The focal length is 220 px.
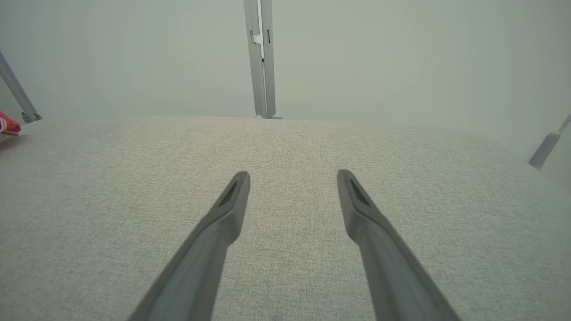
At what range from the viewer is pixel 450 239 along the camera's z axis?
0.21 metres

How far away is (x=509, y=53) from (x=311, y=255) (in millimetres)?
843

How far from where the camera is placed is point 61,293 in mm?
174

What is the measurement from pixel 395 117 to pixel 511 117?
0.38m

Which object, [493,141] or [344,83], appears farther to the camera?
[344,83]

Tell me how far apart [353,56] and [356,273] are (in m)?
0.65

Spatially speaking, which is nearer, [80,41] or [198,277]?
[198,277]

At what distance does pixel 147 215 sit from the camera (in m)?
0.23

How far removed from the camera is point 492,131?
73.4cm

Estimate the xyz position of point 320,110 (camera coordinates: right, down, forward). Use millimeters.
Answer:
(123, -171, 774)

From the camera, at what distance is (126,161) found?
0.32 meters

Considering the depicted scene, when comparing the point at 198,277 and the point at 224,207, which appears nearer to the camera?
the point at 198,277

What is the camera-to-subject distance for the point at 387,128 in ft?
1.38

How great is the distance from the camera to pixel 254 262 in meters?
0.19

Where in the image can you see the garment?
(8, 126)

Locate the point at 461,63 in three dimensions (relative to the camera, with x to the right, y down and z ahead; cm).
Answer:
(52.4, -28.5, 63.6)

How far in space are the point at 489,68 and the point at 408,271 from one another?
866 mm

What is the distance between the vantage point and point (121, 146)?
356mm
